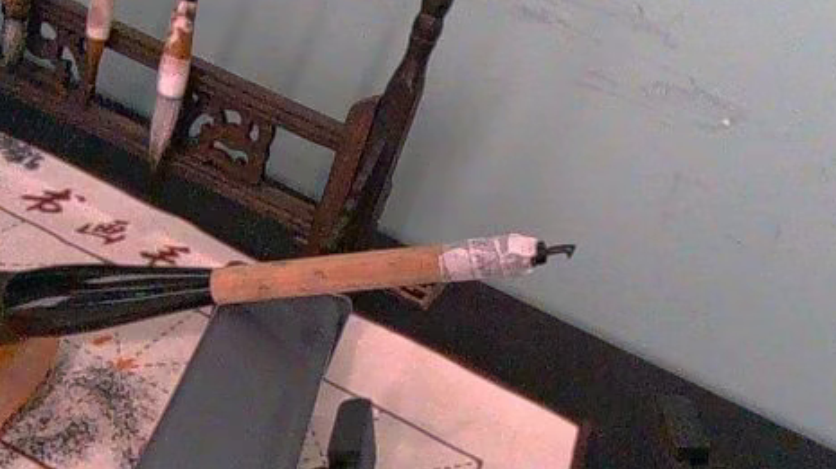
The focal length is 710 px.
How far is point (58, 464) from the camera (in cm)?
24.8
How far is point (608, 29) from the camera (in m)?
0.383
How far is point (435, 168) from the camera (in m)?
0.442
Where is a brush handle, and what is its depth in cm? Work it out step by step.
Pixel: (506, 254)
Edge pixels: (212, 284), (539, 252)
Size in pixels = sqrt((539 - 212)**2 + (284 - 252)**2) = 329 px
Real size ~ 11.4 cm
Distance from the camera = focal length * real size / size in pixels = 710 * 11.4 / 329 = 24.6 cm
